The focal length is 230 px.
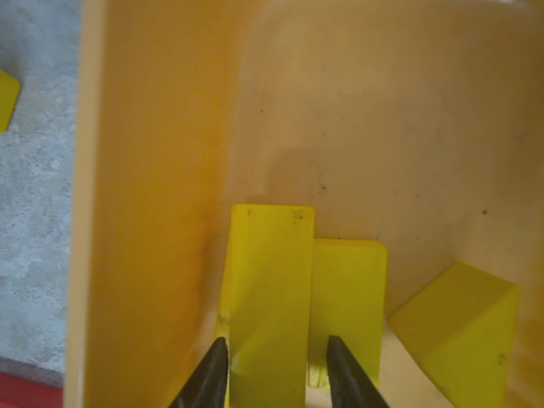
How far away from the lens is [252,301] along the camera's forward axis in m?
0.080

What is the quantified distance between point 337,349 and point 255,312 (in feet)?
0.108

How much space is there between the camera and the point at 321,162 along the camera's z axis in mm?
107

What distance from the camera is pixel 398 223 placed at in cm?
10.3

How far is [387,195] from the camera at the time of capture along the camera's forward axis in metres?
0.103

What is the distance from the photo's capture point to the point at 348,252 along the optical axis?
0.299 ft

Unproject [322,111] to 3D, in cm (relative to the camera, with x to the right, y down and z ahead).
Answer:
(2.3, -3.9, 10.5)

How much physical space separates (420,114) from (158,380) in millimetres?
147

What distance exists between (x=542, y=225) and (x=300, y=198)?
103 mm

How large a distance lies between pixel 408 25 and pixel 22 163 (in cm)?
20.6

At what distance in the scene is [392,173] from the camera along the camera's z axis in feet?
0.336

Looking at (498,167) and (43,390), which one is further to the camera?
(43,390)

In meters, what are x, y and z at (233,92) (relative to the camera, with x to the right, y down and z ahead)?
(-0.017, -0.046, 0.106)

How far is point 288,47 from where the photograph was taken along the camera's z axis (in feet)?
0.342

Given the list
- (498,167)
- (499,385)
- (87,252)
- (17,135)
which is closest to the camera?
(87,252)

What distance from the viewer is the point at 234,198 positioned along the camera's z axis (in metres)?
0.112

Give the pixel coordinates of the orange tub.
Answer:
[158,176]

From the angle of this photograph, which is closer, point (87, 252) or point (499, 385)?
point (87, 252)
